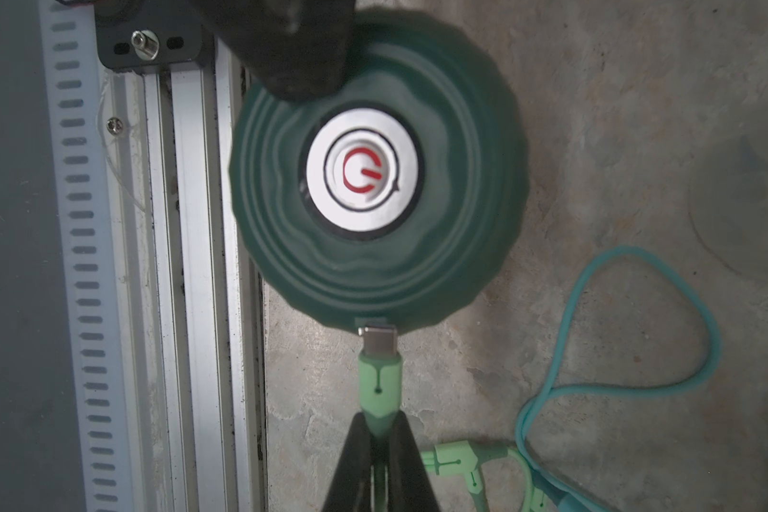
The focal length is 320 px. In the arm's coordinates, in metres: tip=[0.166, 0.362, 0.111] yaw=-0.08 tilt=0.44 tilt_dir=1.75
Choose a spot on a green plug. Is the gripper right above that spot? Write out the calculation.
Green plug: at (381, 375)
Going straight down, the gripper lands at: (398, 328)
Gap right in the image ≈ 0.002 m
Gap up in the image ≈ 0.021 m, after correcting for the viewing angle (in raw pixels, the point is below the landing spot)
Image right, in the arm's axes = (cos(yaw), sin(yaw)) = (cos(-0.08), sin(-0.08)) = (0.997, -0.080)
Image up, in the arm's axes = (-sin(yaw), cos(yaw)) = (0.080, 0.997)
Move = gap right × image right + gap up × image up = 0.002 × (0.997, -0.080) + 0.021 × (0.080, 0.997) = (0.004, 0.021) m
New position = tip + move = (0.166, 0.362) + (0.004, 0.021) = (0.170, 0.383) m
Length of the move = √(0.004² + 0.021²) = 0.021 m
Lined up (within 0.02 m)? 0.021 ≥ 0.02, so no
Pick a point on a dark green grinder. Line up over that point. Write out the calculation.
Dark green grinder: at (379, 262)
Going straight down, the gripper lands at: (398, 328)
Gap right in the image ≈ 0.001 m
Gap up in the image ≈ 0.047 m
Image right, in the arm's axes = (cos(yaw), sin(yaw)) = (cos(-0.08), sin(-0.08)) = (0.997, -0.080)
Image up, in the arm's axes = (-sin(yaw), cos(yaw)) = (0.080, 0.997)
Move = gap right × image right + gap up × image up = 0.001 × (0.997, -0.080) + 0.047 × (0.080, 0.997) = (0.005, 0.047) m
New position = tip + move = (0.166, 0.362) + (0.005, 0.047) = (0.171, 0.409) m
Length of the move = √(0.005² + 0.047²) = 0.047 m
Already lined up (within 0.02 m)? 0.047 ≥ 0.02, so no
